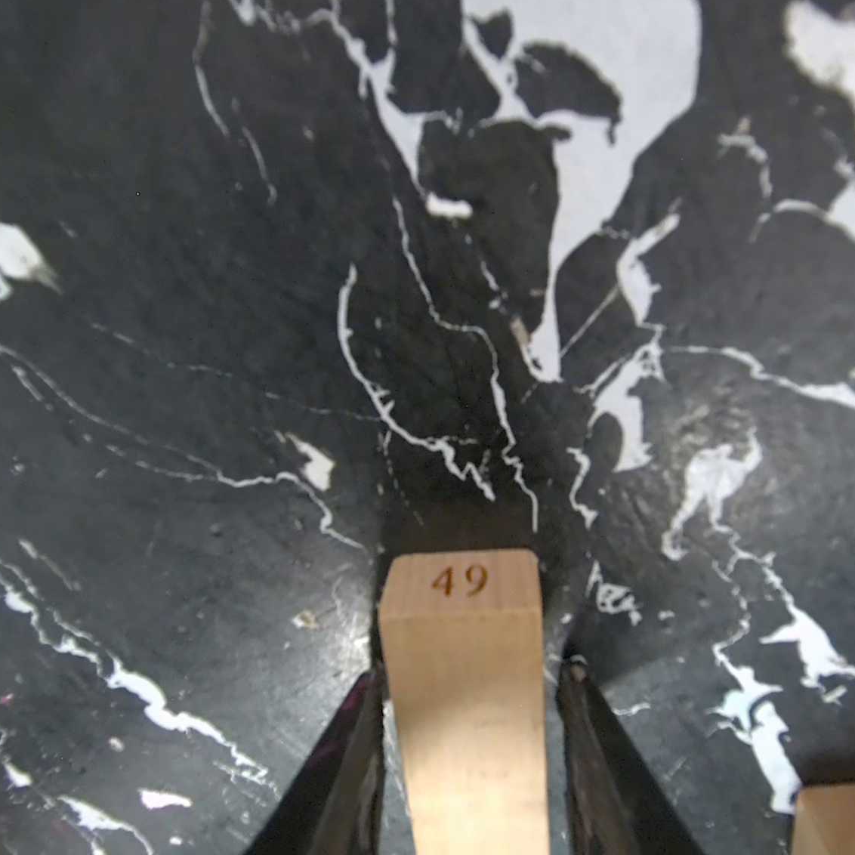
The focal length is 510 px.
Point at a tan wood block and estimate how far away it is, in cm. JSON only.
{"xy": [460, 614], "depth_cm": 7.6}
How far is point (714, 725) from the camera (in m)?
0.099
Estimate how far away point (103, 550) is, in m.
0.091
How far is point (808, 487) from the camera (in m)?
0.082
